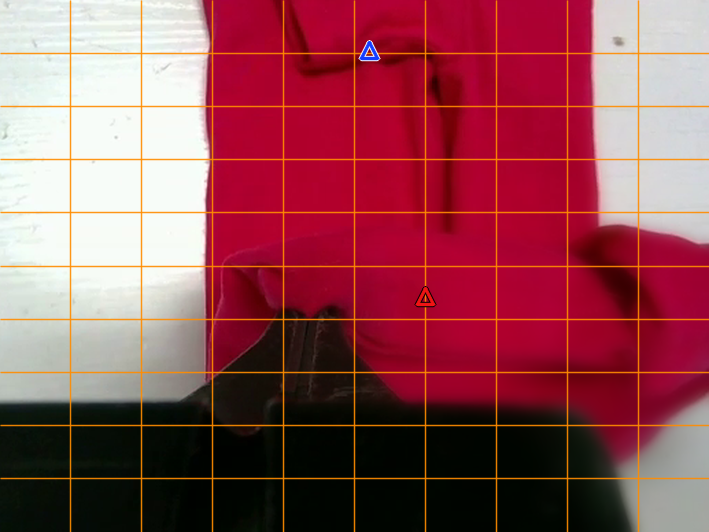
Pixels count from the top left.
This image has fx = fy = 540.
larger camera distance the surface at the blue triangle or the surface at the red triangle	the surface at the blue triangle
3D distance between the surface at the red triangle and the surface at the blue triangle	5.4 inches
